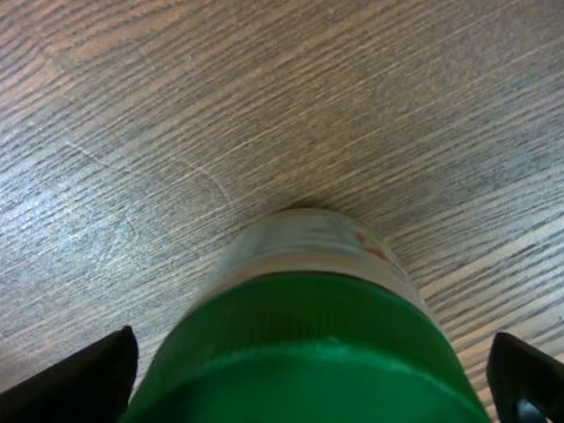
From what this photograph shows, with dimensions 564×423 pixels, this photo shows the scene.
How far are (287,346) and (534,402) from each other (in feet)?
0.179

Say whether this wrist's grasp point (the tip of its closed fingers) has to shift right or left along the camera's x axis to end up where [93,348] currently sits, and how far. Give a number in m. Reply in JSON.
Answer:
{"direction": "left", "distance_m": 0.047}

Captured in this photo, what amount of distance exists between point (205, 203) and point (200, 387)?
0.081 meters

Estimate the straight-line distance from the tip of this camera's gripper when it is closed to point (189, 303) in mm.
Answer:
64

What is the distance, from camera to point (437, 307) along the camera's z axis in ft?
0.446

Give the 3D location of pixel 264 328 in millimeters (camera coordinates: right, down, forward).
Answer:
(-3, 20, 65)

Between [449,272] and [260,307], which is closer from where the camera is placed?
[260,307]

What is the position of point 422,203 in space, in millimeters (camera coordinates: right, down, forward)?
(48, -3, 128)

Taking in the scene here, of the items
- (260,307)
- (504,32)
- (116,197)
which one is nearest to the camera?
(260,307)

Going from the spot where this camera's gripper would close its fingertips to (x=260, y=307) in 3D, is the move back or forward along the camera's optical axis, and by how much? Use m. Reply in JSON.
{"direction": "back", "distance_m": 0.024}

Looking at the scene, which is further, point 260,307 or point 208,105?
point 208,105

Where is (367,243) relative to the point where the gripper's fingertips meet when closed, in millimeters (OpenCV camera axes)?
(18, -25, 16)

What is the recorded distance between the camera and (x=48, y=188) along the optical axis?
13.8 centimetres

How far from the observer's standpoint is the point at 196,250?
0.138 meters

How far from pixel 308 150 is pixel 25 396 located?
95 millimetres

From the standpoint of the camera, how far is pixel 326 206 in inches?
5.15

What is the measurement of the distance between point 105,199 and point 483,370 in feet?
0.504

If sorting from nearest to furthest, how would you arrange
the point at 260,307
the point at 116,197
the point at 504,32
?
the point at 260,307
the point at 504,32
the point at 116,197

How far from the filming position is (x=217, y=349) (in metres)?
0.063

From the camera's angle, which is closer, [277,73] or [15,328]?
[277,73]

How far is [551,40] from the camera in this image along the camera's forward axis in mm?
113

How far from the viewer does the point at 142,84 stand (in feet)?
0.416

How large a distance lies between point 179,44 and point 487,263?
128 millimetres

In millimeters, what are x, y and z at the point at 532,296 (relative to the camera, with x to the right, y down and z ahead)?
(92, 31, 132)

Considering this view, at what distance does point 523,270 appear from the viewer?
130 mm

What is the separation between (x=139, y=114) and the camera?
0.129 m

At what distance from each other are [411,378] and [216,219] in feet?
0.297
